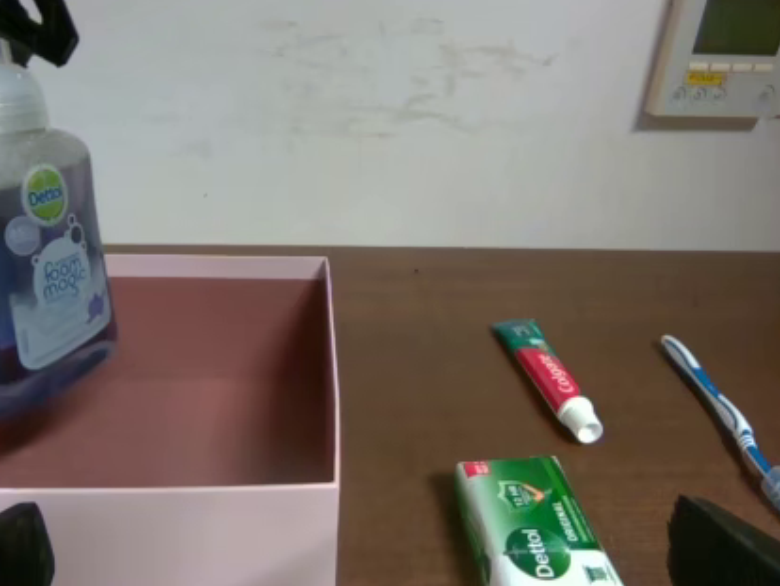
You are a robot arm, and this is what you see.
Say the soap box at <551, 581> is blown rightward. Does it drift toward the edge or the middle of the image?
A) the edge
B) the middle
A)
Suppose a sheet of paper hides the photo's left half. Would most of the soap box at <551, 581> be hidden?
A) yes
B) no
B)
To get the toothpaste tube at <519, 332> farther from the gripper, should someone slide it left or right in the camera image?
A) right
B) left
A)
